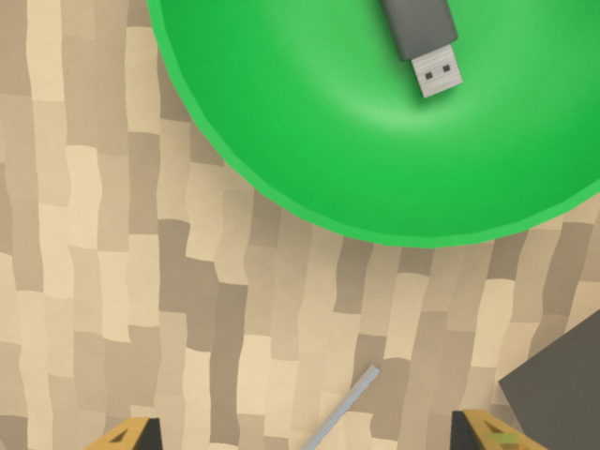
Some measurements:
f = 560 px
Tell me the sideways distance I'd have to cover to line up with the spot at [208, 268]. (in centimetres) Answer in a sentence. The horizontal offset in the image from the tool tip to the spot at [208, 268] is 3.3 cm to the left.
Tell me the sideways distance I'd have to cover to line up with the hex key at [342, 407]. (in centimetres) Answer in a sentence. The horizontal offset in the image from the tool tip to the hex key at [342, 407] is 1.5 cm to the right.
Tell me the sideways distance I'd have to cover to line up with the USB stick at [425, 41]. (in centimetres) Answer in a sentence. The horizontal offset in the image from the tool tip to the USB stick at [425, 41] is 3.4 cm to the right.
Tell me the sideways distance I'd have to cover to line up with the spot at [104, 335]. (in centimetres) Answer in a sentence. The horizontal offset in the image from the tool tip to the spot at [104, 335] is 7.3 cm to the left.
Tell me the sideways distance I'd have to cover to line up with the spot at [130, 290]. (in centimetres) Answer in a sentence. The horizontal offset in the image from the tool tip to the spot at [130, 290] is 6.1 cm to the left.
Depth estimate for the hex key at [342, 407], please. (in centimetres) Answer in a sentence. From the viewpoint of this photo, the hex key at [342, 407] is 20.5 cm away.
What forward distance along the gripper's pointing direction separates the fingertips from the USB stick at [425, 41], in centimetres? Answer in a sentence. To be level with the USB stick at [425, 41], the gripper must still advance 5.3 cm.
